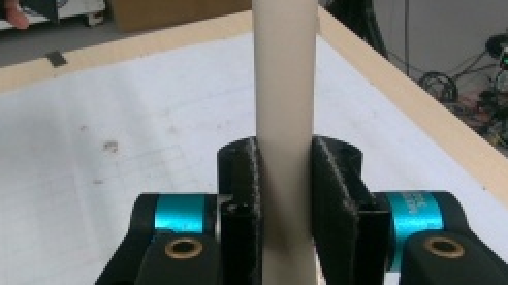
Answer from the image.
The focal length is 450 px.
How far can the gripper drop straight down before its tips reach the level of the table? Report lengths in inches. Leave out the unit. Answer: 10.2
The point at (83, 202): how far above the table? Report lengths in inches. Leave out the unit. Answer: 0.0
